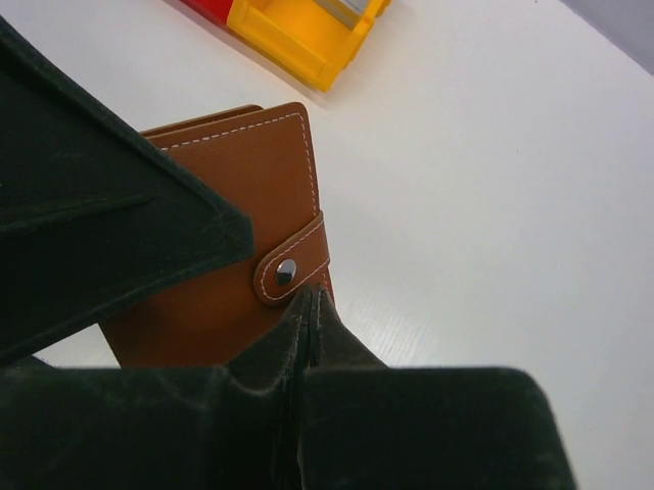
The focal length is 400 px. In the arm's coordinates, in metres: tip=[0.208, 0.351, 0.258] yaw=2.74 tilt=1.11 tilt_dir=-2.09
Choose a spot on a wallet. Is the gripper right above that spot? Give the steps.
Wallet: at (250, 152)
Where the gripper would land: (266, 323)
Error right in the image ≈ -0.025 m
Error up in the image ≈ 0.041 m
Image right, in the arm's axes = (cos(yaw), sin(yaw)) = (cos(2.74), sin(2.74)) = (-0.920, 0.391)
Image up, in the arm's axes = (-sin(yaw), cos(yaw)) = (-0.391, -0.920)
Move = error right × image right + error up × image up = -0.025 × (-0.920, 0.391) + 0.041 × (-0.391, -0.920) = (0.007, -0.047) m
New position = tip + move = (0.208, 0.351) + (0.007, -0.047) = (0.215, 0.304) m
Distance to move = √(0.007² + (-0.047)²) = 0.048 m
Lined up (within 0.02 m)? 0.048 ≥ 0.02, so no
